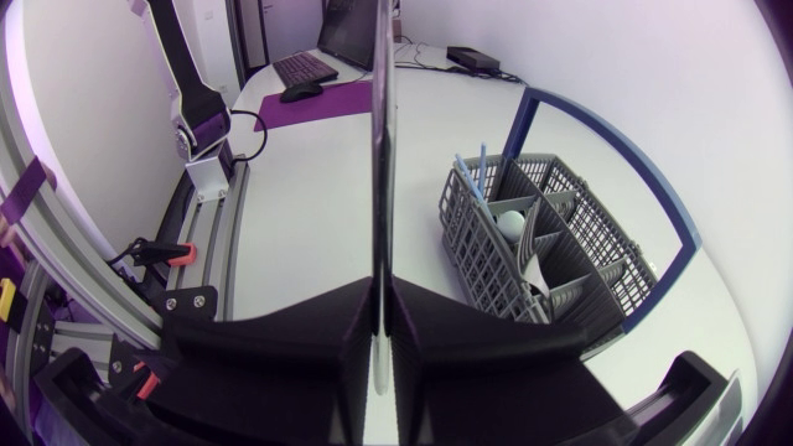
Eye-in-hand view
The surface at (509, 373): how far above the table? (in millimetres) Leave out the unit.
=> 228
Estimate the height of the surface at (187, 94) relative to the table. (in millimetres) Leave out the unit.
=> 192
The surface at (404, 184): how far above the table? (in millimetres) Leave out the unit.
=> 0
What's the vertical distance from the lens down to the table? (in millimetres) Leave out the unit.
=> 280
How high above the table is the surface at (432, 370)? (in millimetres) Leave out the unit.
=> 232
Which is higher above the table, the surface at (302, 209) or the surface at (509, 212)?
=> surface at (509, 212)
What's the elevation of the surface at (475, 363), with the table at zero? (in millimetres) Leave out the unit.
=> 233
